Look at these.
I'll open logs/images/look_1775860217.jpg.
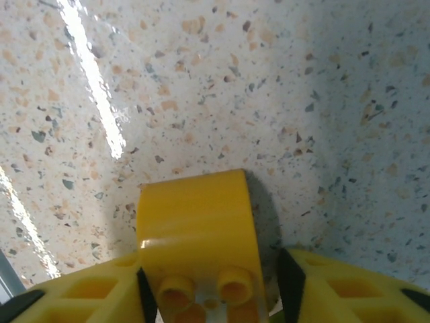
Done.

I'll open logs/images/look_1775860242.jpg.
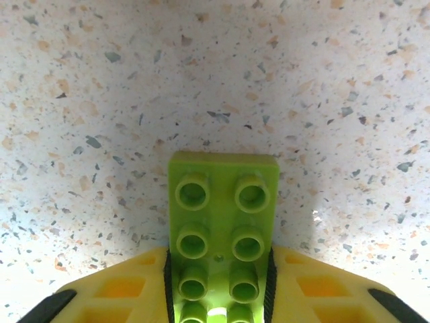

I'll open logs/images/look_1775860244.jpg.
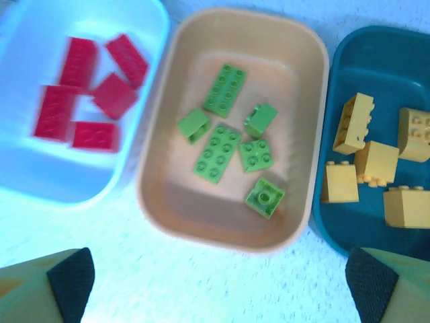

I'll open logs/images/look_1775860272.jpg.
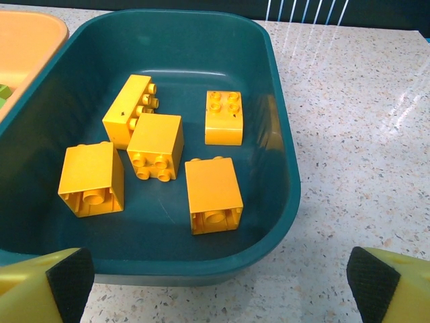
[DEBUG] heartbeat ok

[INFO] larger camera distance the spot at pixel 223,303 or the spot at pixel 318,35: the spot at pixel 318,35
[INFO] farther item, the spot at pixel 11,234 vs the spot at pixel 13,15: the spot at pixel 13,15
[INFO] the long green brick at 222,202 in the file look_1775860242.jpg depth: 3.1 in
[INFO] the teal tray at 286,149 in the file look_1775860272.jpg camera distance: 5.7 in
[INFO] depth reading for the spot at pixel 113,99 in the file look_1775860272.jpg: 10.4 in
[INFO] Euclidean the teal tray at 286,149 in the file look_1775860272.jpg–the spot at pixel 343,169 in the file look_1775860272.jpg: 4.1 in
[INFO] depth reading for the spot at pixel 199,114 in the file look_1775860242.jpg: 3.1 in
